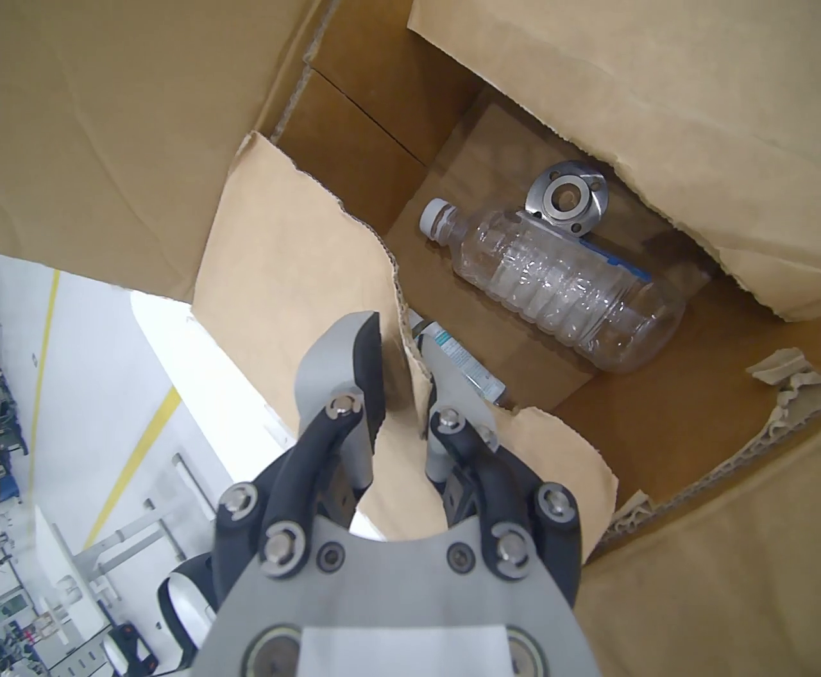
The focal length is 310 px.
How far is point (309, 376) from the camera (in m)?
0.093
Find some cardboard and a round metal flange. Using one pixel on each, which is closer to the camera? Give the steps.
Cardboard: at (700, 99), depth ≈ 9.8 cm
Round metal flange: at (568, 196), depth ≈ 22.7 cm
Comparison: 9.8 < 22.7
Answer: cardboard
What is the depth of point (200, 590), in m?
1.410
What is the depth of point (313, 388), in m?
0.091
